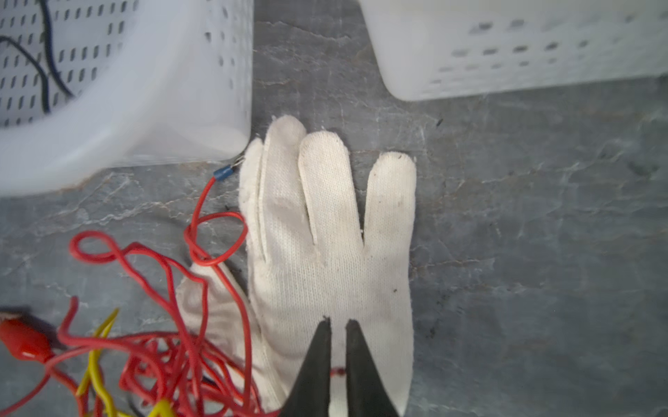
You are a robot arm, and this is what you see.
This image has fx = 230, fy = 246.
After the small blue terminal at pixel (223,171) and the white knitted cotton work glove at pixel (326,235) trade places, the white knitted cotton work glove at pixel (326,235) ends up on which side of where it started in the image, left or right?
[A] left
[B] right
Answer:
[A] left
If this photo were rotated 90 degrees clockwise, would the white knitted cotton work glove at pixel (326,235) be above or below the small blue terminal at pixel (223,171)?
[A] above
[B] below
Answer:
[B] below
